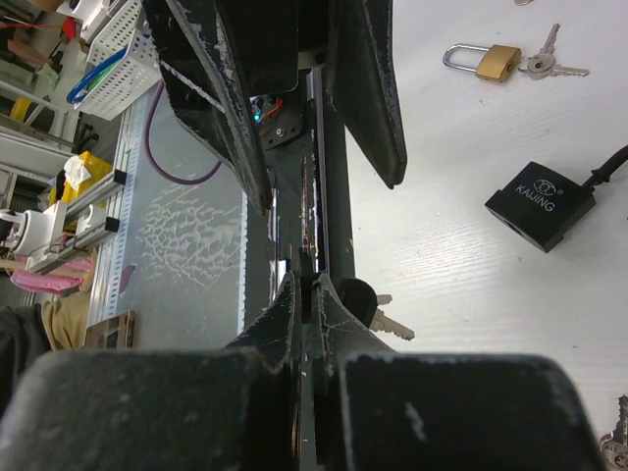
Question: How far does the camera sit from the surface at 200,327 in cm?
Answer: 51.7 cm.

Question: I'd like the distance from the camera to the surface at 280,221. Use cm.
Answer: 47.0 cm.

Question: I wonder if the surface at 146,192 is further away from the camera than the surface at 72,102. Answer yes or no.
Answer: No.

